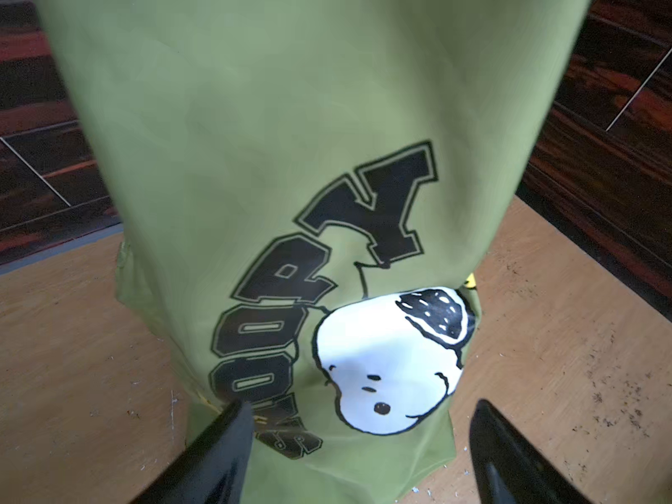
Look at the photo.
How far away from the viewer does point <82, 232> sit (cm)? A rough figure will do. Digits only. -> 49
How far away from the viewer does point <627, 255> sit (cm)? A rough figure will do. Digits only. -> 46
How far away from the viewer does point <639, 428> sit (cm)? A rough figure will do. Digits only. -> 32
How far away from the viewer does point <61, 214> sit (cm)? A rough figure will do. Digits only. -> 46
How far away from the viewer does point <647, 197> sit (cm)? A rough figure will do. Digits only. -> 41
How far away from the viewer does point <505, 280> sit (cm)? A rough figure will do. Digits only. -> 44
